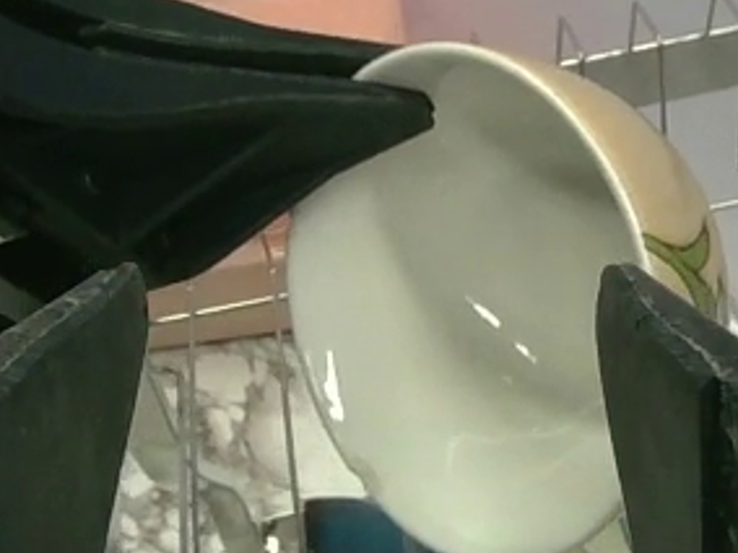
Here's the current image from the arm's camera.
What distance separates pixel column 331, row 14 from the camera?
[A] 6.8 cm
[B] 70.6 cm
[C] 14.8 cm
[D] 32.3 cm
[B] 70.6 cm

What distance separates pixel column 35, row 48 from the camera?
[A] 35.5 cm
[B] 63.4 cm
[C] 19.9 cm
[D] 11.2 cm
[C] 19.9 cm

Say the depth of pixel column 497, row 318.
[A] 26.9 cm
[B] 55.1 cm
[A] 26.9 cm

I'd like the distance from the camera to pixel column 661, row 481.
[A] 17.7 cm
[B] 6.9 cm
[C] 11.1 cm
[D] 28.4 cm
[C] 11.1 cm

what is distance of pixel column 333, row 188 to the camera
[A] 12.1 cm
[B] 25.9 cm
[C] 5.7 cm
[D] 2.6 cm
[B] 25.9 cm

At what distance from the camera does pixel column 201, row 203 appear?
[A] 24.4 cm
[B] 12.0 cm
[A] 24.4 cm

Distance of pixel column 388, row 172 from the lens?
[A] 65.8 cm
[B] 41.3 cm
[C] 105.0 cm
[D] 25.9 cm
[D] 25.9 cm

